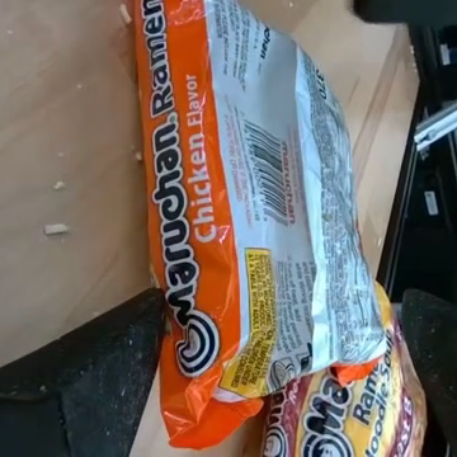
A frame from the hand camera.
<question>in gripper frame, up/down to the barcode @ (267, 147), in centimetres? Answer in a sentence.</question>
<answer>In the wrist view, the vertical jog that puts the tool tip in line with the barcode @ (267, 147) is 3.7 cm up.</answer>
<question>how far to the packet @ (260, 272) from the fingertips
I need it in centimetres. Answer in a sentence.</question>
<answer>The straight-line distance between the gripper tips and the packet @ (260, 272) is 1.1 cm.</answer>
<question>Relative to my fingertips, how far to the side is the barcode @ (267, 147), in centimetres? Answer in a sentence.</question>
<answer>The side offset from the fingertips to the barcode @ (267, 147) works out to 0.3 cm left.</answer>
